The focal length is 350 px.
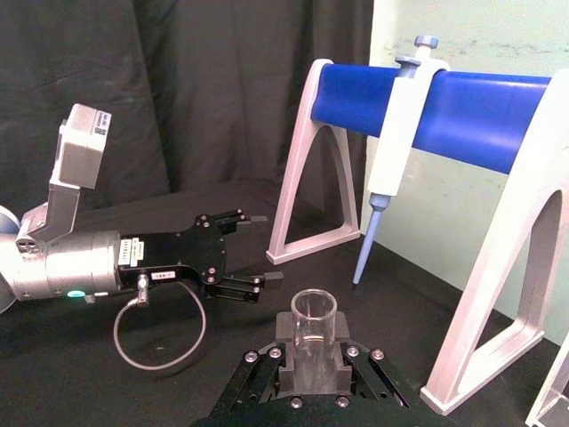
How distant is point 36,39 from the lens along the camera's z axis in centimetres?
53.8

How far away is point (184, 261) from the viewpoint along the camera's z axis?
32.4 centimetres

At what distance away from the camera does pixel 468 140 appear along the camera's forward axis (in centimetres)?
28.0

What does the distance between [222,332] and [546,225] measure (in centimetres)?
33.0

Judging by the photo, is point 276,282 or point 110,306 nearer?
point 276,282

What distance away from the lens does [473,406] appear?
310 mm

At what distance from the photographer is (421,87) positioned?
0.29m

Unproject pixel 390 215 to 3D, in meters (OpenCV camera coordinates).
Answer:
(0.283, 0.004, 0.925)

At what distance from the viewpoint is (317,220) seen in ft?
2.10

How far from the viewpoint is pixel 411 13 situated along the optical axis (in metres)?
0.72

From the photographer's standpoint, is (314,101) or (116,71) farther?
(116,71)

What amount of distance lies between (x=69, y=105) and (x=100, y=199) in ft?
0.60

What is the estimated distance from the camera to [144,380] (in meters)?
0.34

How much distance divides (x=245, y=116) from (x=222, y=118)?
0.169 feet

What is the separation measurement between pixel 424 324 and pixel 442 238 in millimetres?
457

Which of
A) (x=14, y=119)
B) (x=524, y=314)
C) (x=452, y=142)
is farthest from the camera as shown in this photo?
(x=14, y=119)

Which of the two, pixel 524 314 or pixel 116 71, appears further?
pixel 116 71

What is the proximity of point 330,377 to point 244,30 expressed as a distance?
702 millimetres

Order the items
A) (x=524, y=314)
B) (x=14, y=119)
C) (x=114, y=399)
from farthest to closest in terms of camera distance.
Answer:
1. (x=14, y=119)
2. (x=524, y=314)
3. (x=114, y=399)

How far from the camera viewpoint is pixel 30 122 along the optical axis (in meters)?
0.58

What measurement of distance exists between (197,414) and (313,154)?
0.67 meters

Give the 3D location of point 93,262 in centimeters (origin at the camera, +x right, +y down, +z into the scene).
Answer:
(-16.3, 4.2, 29.8)

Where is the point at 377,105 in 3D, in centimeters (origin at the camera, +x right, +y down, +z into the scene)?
(9.6, -11.1, 35.7)
